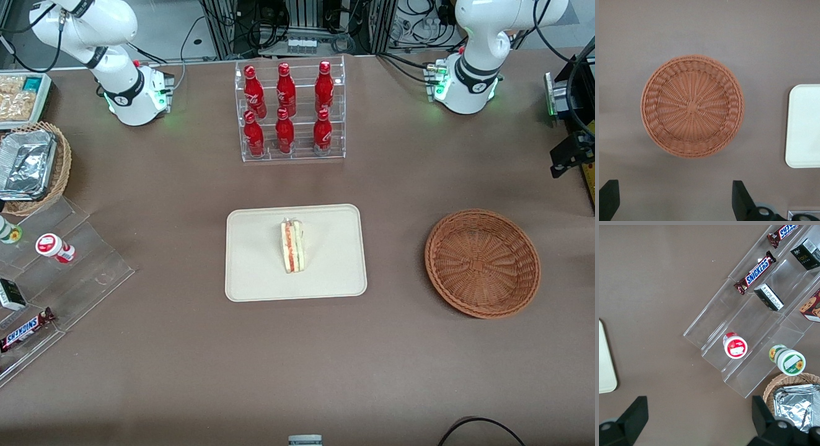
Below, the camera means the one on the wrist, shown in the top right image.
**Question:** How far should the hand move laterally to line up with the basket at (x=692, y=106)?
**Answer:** Right 1.9 centimeters

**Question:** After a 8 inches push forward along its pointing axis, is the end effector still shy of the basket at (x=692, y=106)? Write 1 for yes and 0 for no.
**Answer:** 1

